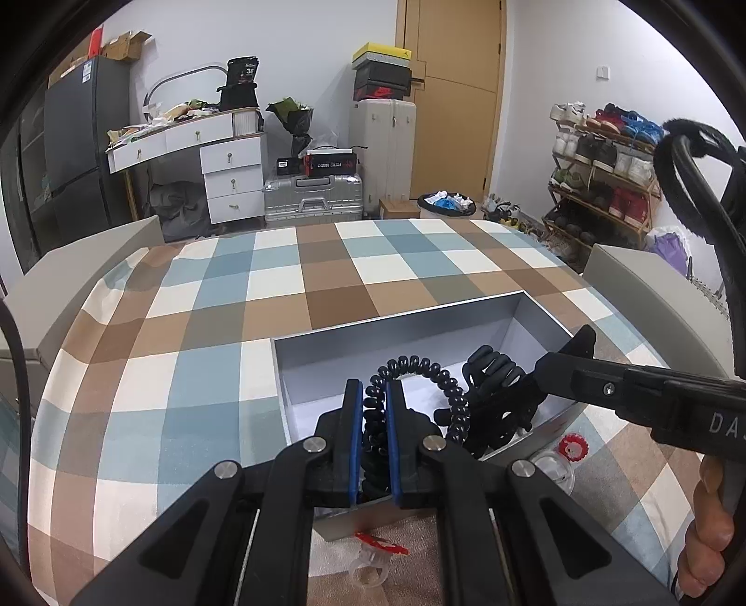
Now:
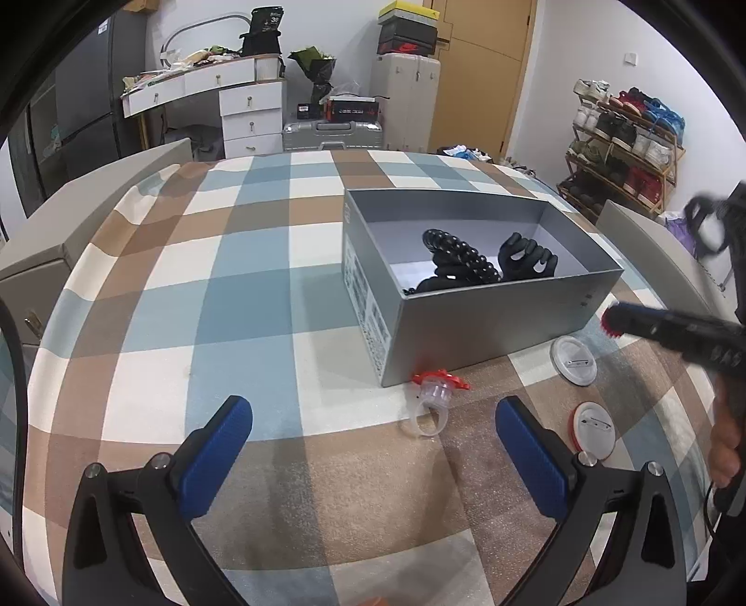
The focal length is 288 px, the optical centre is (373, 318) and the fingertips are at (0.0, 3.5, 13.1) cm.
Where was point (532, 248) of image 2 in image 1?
[500, 364]
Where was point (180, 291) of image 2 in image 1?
[141, 419]
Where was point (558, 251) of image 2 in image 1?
[530, 352]
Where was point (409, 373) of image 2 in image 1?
[351, 531]
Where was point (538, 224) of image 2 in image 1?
[512, 318]
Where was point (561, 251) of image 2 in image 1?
[535, 347]
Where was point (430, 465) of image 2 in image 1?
out of view
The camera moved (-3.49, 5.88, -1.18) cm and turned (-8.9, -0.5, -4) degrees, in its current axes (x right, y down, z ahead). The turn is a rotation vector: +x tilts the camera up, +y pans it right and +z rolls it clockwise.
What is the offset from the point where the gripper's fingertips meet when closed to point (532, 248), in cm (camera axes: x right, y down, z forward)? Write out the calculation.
In image 1: (500, 364)
Lens distortion: too large to triangulate
Depth ~ 17.4 cm
Right of the camera ~ 11.1 cm
Down from the camera ~ -4.9 cm
Offset = (right, down, depth) - fingertips = (11.1, -4.9, 17.4) - (0.0, 3.5, 13.1) = (11.1, -8.4, 4.3) cm
Between the fingers? no
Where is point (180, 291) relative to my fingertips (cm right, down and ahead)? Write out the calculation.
In image 1: (141, 419)
Lens distortion: too large to triangulate
Depth ~ 17.5 cm
Right of the camera ~ -14.1 cm
Down from the camera ~ -2.0 cm
Offset = (right, down, depth) - fingertips = (-14.1, -2.0, 17.5) - (0.0, 3.5, 13.1) = (-14.1, -5.5, 4.4) cm
Between the fingers? no
